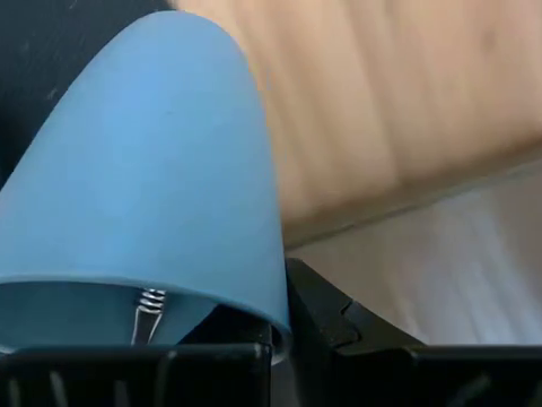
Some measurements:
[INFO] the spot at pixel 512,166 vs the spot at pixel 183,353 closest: The spot at pixel 183,353.
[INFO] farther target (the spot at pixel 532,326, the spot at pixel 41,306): The spot at pixel 532,326.
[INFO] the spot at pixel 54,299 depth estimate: 10 centimeters.
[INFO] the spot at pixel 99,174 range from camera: 8 centimeters.
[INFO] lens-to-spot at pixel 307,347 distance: 8 centimeters.
